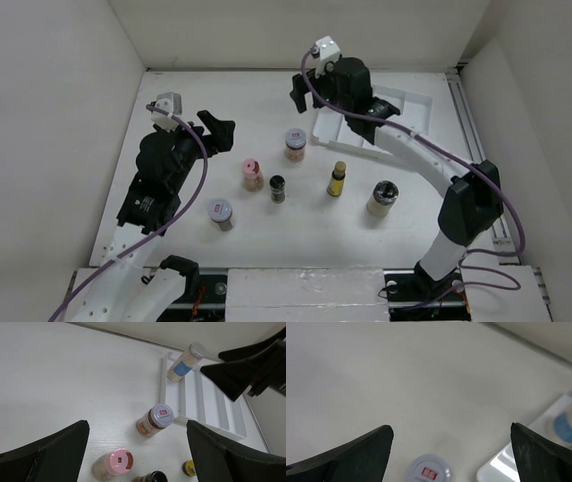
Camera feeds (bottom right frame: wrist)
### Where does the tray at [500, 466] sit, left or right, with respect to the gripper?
Right

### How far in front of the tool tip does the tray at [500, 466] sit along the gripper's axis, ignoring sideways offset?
~7.0 centimeters

